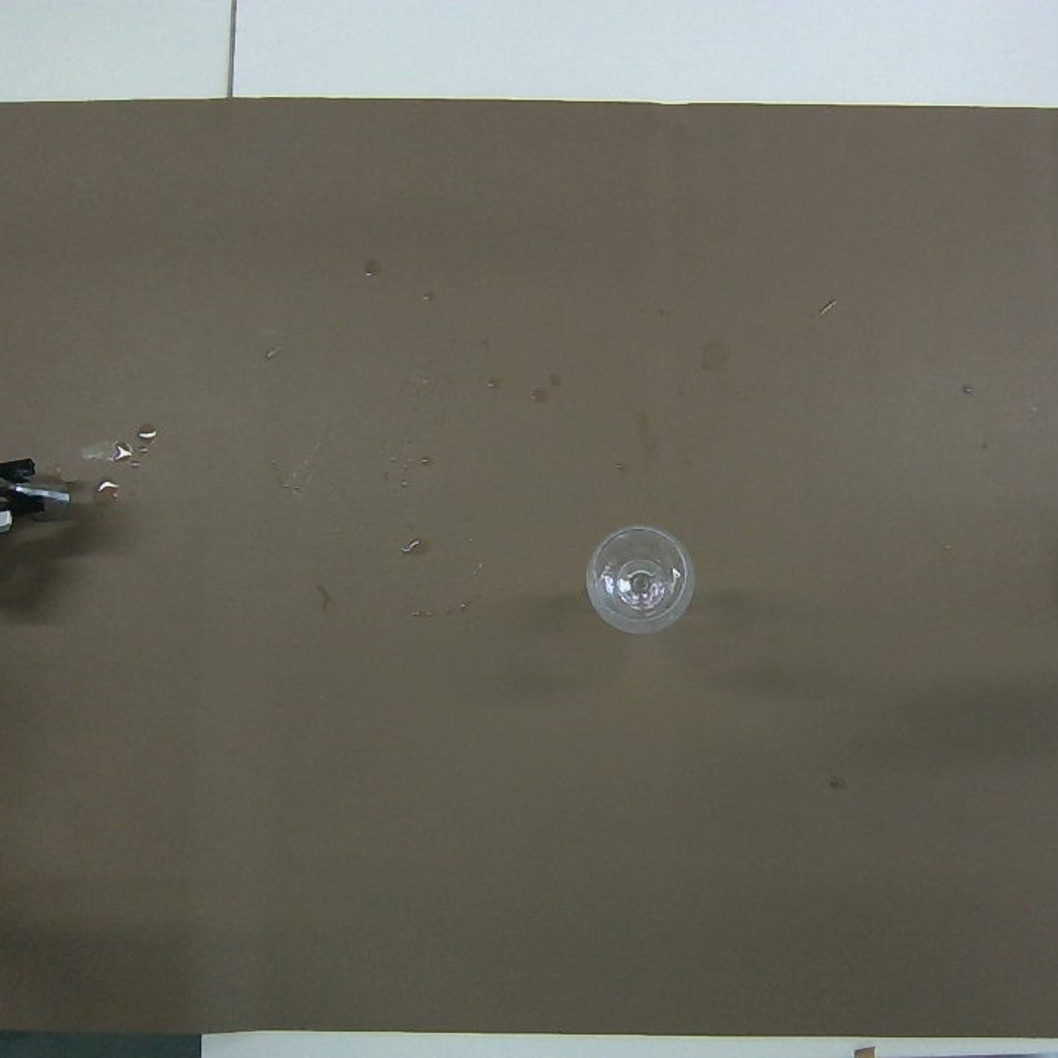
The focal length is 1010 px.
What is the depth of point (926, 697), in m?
0.843
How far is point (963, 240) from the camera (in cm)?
88.6
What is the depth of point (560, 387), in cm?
87.7
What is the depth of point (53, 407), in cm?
87.3
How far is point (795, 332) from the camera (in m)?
0.877
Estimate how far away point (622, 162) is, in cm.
89.0
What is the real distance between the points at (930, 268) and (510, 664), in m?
0.501
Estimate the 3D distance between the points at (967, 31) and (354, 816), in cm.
87.6
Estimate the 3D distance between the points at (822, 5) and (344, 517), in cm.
62.9
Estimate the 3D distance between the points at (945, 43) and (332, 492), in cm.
68.1
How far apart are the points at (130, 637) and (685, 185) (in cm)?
61.2
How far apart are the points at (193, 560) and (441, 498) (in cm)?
21.4
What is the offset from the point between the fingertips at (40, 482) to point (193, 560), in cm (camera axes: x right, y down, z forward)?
11.4, 6.5, 2.6
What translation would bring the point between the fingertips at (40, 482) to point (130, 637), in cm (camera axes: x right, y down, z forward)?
6.4, 12.8, 1.9
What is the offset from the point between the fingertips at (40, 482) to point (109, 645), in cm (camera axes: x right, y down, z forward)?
4.7, 13.5, 1.7
